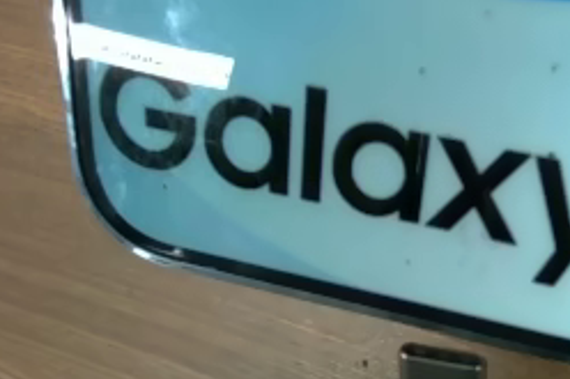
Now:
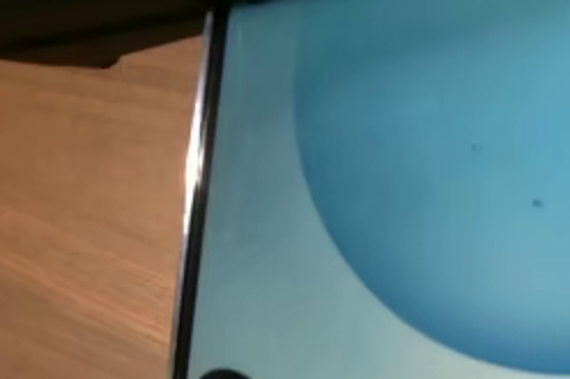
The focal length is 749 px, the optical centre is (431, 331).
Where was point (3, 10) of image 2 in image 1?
moved
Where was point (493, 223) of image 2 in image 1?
out of view
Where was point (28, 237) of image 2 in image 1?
[13, 67]
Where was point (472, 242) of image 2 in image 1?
out of view
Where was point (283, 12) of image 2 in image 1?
out of view
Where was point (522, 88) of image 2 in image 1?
out of view
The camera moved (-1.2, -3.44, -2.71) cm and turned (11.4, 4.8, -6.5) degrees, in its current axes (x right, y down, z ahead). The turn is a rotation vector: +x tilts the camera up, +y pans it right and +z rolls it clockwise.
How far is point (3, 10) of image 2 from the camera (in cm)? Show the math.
In image 1: it moved, so can't triangulate
Depth by eye ≈ 6.5 cm
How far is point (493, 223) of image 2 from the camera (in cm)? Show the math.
In image 1: out of view, so can't triangulate
Depth by eye ≈ 7.2 cm
